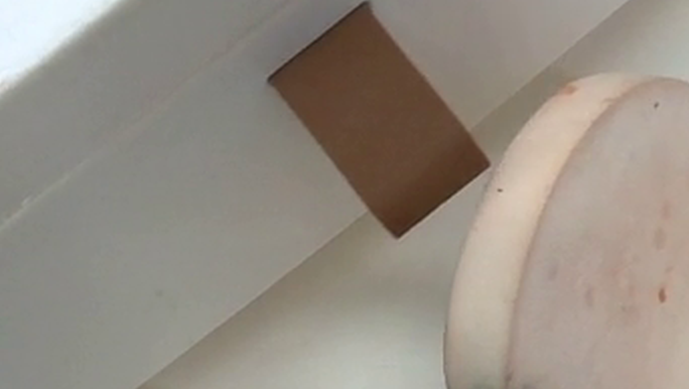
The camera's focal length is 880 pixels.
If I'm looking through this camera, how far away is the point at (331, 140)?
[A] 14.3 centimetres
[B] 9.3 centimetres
[A]

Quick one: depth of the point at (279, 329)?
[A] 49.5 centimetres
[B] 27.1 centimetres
[B]

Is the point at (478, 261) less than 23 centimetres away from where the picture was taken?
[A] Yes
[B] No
[A]

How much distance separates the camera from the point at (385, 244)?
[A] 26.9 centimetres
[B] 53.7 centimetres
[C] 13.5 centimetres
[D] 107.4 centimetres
[A]

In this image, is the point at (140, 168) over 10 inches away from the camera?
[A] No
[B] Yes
[A]

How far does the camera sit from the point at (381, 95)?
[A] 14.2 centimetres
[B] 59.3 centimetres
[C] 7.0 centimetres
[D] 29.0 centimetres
[A]

